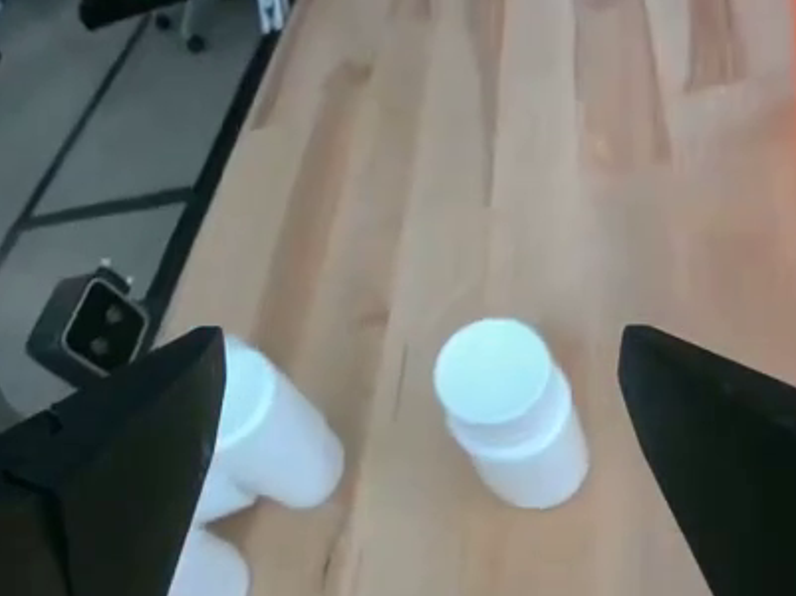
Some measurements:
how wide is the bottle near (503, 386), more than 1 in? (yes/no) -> Yes
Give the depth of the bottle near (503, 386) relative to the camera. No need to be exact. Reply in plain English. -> The depth is 8 in.
